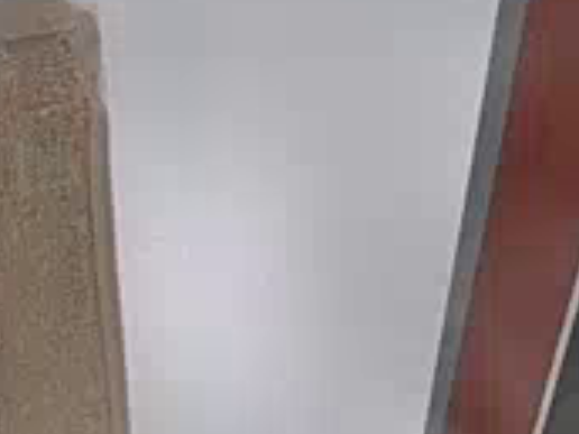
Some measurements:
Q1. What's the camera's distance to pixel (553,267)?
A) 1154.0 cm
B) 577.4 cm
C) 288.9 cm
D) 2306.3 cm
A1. C

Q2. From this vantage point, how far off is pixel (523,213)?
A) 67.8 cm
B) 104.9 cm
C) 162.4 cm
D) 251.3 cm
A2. D

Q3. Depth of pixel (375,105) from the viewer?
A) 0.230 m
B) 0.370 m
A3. B

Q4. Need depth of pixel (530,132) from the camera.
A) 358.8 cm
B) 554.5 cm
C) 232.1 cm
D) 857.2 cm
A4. C

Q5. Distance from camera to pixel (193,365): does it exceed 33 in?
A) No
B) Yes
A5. A

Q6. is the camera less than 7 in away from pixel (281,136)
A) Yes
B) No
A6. B

